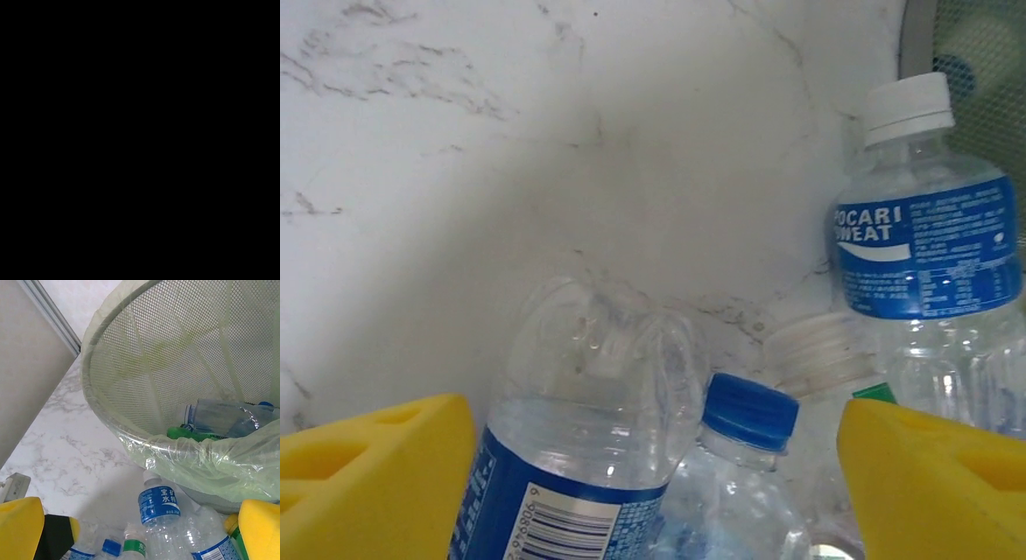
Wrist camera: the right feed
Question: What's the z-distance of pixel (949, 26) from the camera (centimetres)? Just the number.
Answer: 20.0

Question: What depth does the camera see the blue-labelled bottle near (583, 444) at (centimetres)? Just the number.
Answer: 12.5

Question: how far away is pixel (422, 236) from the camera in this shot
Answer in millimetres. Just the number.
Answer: 146

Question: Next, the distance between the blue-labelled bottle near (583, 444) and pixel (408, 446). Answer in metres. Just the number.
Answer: 0.059

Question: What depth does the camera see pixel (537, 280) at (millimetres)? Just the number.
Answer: 161

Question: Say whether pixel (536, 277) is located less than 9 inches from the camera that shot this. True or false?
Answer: true

